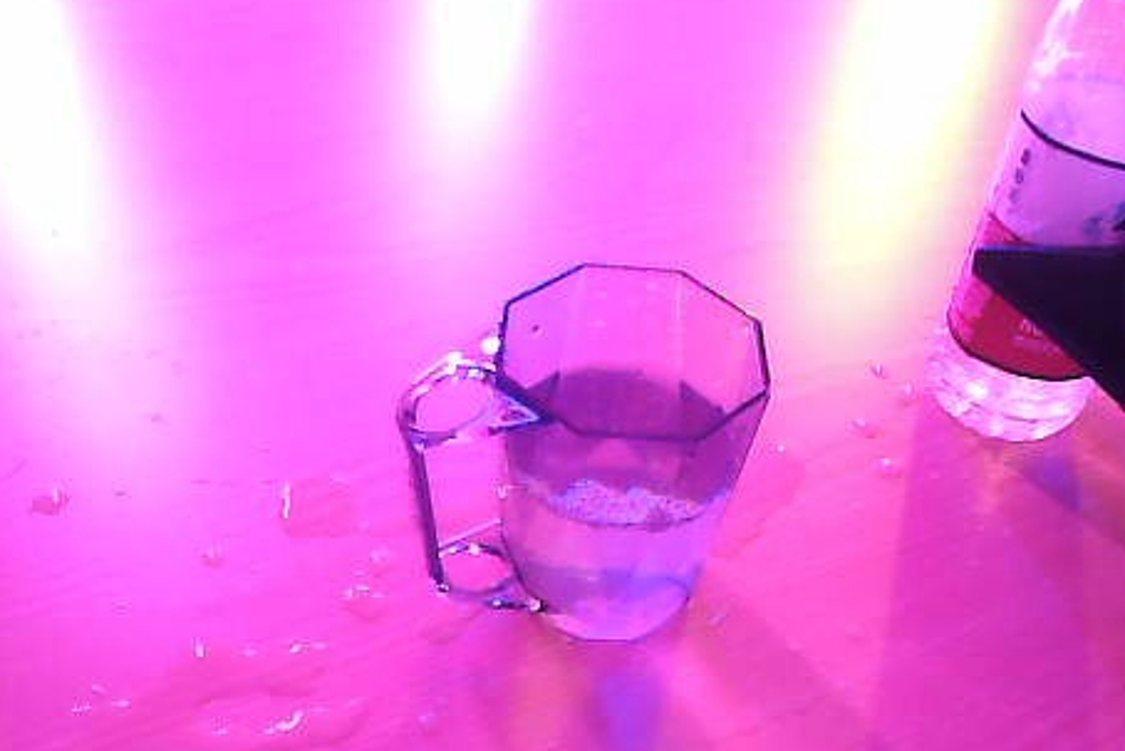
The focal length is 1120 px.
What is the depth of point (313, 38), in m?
0.653
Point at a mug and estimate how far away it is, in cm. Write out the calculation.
Location: (620, 392)
Edge pixels: (506, 607), (634, 266)
Apparent size = √((634 - 506)² + (607 - 266)²) = 364 px
True size ≈ 11.8 cm
Distance = focal length · true size / apparent size = 1120 · 11.8 / 364 = 36.3 cm
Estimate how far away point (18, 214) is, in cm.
50.6
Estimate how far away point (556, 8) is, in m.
0.714
